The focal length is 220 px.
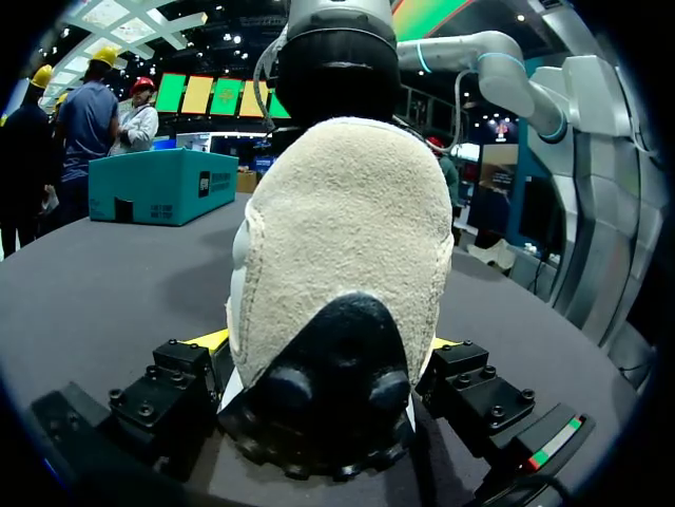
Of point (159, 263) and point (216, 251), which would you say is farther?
point (216, 251)

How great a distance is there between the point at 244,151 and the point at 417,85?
3.854 meters

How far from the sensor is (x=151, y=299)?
0.141 meters

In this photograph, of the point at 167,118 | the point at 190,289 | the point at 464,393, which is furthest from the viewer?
the point at 167,118

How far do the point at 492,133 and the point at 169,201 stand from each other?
4.879 metres

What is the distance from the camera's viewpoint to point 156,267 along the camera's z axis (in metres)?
0.191

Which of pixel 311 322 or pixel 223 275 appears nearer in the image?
pixel 311 322

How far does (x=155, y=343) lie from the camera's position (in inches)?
4.04

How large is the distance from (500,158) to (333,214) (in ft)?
13.853

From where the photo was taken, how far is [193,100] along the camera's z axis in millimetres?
3625

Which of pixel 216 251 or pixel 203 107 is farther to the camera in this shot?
pixel 203 107

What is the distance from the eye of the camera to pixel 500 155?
8.859ft

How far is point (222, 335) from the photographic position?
91 millimetres

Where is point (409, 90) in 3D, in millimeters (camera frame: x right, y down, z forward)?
(923, -1896, 1977)

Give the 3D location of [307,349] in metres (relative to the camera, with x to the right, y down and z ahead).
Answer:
(-0.006, 0.024, 0.053)

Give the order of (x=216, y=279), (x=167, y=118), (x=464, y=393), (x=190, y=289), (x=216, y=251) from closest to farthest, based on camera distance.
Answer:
(x=464, y=393)
(x=190, y=289)
(x=216, y=279)
(x=216, y=251)
(x=167, y=118)

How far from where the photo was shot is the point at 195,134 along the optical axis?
386.2cm

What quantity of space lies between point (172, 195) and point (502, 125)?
4924mm

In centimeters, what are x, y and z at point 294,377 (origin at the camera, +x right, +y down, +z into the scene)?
(-0.9, 3.2, 5.1)

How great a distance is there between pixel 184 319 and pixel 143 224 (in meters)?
0.327

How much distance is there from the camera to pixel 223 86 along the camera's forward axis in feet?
12.074

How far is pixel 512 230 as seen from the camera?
6.273 feet

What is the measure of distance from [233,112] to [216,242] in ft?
17.440
